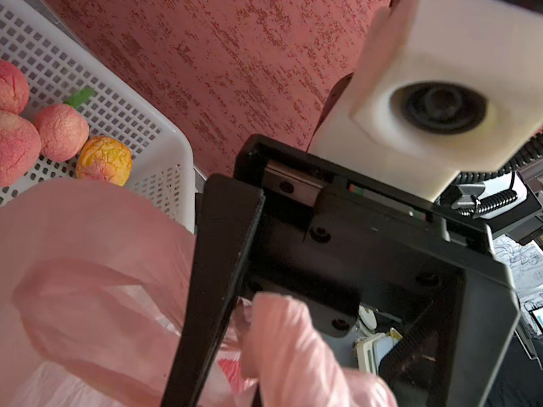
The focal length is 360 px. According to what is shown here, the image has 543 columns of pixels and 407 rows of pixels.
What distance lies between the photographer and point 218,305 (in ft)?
0.36

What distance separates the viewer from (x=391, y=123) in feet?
0.26

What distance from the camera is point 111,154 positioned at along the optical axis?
46.5 cm

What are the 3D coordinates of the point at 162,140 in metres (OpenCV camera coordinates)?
(-0.161, -0.090, 0.542)

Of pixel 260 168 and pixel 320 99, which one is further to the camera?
pixel 320 99

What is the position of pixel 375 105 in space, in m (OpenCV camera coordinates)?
(0.022, -0.020, 0.075)

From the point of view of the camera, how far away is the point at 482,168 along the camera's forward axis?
8.1 cm

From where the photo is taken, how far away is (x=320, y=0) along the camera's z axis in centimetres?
63.0

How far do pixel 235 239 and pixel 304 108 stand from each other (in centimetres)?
65.9

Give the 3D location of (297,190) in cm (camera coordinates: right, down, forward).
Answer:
(0.9, -0.5, 12.7)

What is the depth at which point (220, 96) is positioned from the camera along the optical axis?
74.0cm

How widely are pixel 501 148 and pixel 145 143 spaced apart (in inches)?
20.74

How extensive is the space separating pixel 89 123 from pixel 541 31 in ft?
1.75

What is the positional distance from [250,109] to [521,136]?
2.325 ft

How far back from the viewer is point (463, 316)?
112 mm

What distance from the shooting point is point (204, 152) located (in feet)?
2.66

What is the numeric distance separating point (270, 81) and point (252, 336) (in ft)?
2.23

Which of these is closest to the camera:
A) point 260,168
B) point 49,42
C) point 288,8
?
point 260,168

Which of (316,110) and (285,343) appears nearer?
(285,343)

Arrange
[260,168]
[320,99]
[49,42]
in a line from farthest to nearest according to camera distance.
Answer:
1. [320,99]
2. [49,42]
3. [260,168]

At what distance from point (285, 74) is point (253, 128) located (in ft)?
0.43

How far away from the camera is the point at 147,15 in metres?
0.67
